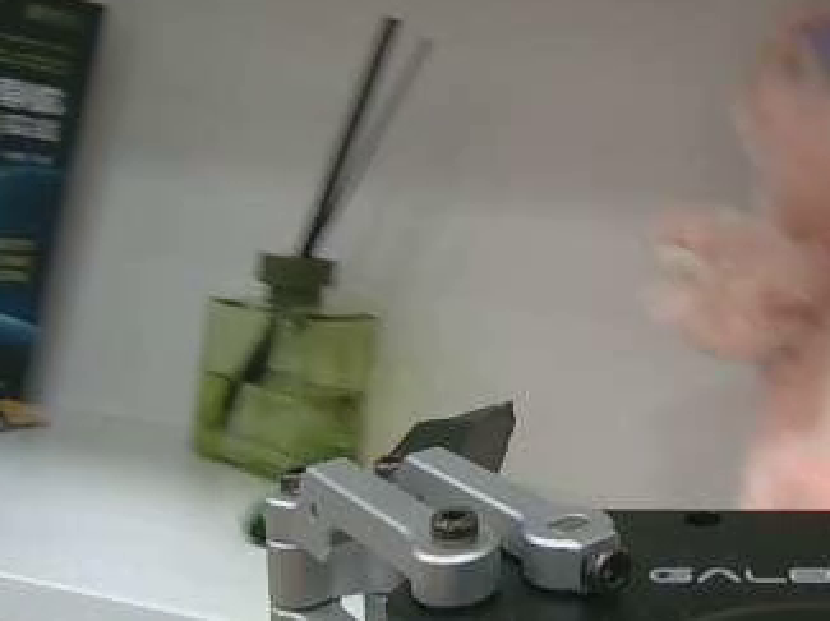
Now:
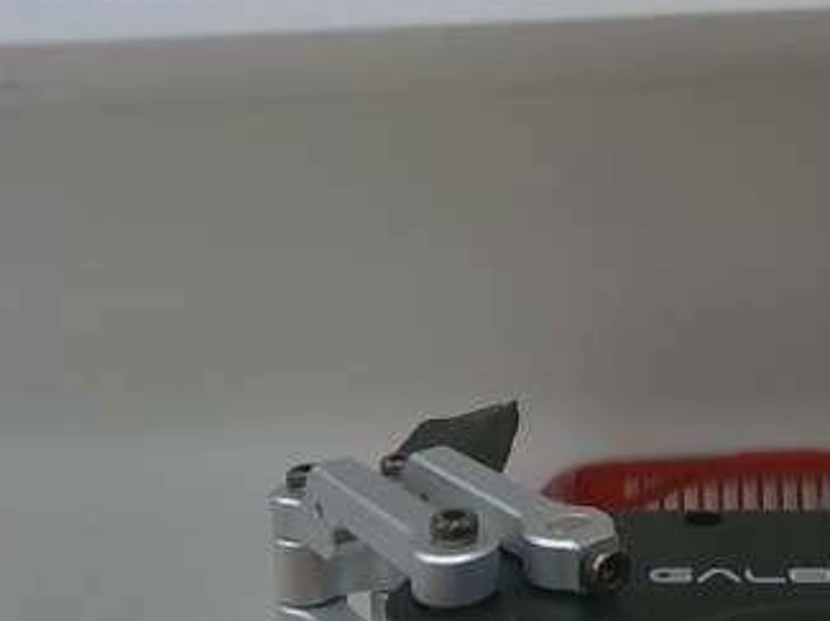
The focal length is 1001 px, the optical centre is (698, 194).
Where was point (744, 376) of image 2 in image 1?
out of view
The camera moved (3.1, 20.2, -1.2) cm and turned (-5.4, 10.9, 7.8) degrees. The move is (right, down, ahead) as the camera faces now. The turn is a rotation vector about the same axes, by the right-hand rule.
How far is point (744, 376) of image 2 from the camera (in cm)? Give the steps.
Match in image 1: out of view, so can't triangulate
Estimated depth ≈ 55.0 cm
